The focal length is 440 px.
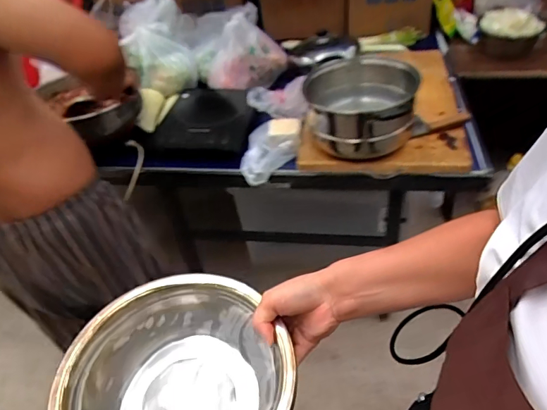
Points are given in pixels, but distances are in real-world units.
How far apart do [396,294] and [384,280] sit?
0.062 feet

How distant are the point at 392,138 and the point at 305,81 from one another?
26.2 cm

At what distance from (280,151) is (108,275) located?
504mm

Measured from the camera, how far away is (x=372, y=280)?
44.4 centimetres

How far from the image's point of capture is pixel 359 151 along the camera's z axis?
3.455ft

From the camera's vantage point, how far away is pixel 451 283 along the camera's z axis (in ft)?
1.465

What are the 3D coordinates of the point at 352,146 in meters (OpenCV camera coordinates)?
(0.191, -0.141, 1.058)

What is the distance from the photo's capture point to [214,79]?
51.71 inches

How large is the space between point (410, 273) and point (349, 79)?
82.8 centimetres

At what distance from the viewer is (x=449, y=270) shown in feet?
1.464

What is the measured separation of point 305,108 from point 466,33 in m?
0.829

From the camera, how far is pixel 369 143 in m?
1.035

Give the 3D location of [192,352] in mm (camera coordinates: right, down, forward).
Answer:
(-96, 175, 516)

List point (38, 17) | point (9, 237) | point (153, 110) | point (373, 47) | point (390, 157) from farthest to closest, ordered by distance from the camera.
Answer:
point (373, 47) → point (153, 110) → point (390, 157) → point (9, 237) → point (38, 17)

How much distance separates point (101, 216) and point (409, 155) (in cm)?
72.9

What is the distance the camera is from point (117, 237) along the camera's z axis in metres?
0.924

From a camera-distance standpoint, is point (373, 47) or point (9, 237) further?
point (373, 47)

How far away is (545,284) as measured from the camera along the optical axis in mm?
242

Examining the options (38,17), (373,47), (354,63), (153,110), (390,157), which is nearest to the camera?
(38,17)

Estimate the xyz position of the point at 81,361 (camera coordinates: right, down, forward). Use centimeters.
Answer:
(-19.6, 15.9, 44.4)

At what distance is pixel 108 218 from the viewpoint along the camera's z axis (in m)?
0.895

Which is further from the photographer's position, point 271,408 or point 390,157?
point 390,157
